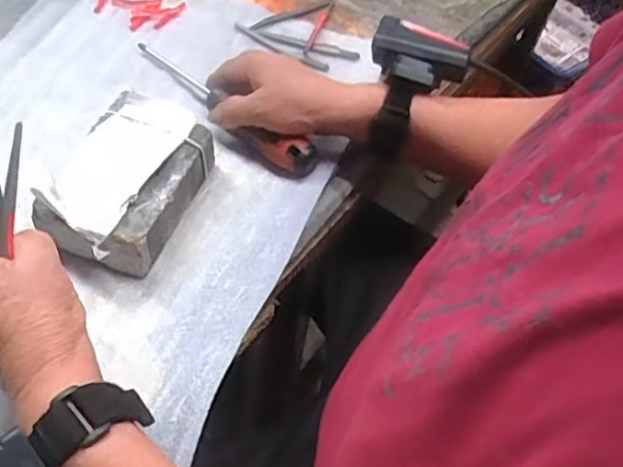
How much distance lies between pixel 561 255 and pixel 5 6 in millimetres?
583

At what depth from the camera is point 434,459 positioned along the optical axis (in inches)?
7.97

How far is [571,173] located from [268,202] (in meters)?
0.271

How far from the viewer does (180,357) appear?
374mm

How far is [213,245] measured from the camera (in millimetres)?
444

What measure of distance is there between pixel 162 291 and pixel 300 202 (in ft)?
0.394

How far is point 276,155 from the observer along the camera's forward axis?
0.492m

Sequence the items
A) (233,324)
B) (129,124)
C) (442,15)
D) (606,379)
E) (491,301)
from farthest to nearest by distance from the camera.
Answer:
(442,15)
(129,124)
(233,324)
(491,301)
(606,379)

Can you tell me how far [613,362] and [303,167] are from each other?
36.1cm

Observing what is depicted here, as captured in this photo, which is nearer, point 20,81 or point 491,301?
point 491,301

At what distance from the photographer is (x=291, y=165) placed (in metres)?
0.482

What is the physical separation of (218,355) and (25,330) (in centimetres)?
11.5

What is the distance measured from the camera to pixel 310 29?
1.983 feet

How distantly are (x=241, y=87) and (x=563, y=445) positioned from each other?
39.7cm

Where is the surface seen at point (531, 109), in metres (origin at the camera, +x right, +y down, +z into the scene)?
(0.148, -0.083, 0.425)

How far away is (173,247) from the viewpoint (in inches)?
17.58

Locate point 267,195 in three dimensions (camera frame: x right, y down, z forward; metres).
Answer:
(-0.034, -0.029, 0.478)

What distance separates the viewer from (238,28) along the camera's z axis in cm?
59.7

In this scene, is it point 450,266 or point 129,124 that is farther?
point 129,124

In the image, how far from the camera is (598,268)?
16.9 cm

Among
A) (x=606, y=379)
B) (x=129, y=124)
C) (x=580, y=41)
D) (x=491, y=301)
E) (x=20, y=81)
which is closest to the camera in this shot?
(x=606, y=379)

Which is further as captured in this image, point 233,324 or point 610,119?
point 233,324

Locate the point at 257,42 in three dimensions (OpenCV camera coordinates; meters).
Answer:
(-0.051, -0.179, 0.590)
